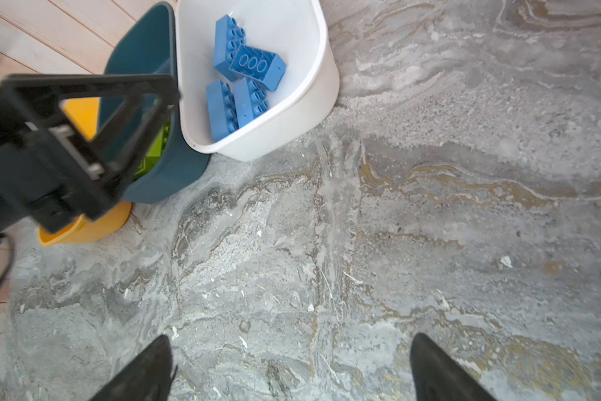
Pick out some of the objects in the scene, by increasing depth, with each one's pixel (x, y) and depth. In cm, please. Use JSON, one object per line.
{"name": "blue toy brick", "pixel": [251, 102], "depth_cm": 26.8}
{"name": "blue toy brick", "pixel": [222, 111], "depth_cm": 28.2}
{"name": "blue toy brick", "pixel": [267, 68], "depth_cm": 28.4}
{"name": "blue toy brick", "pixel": [229, 37], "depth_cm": 32.1}

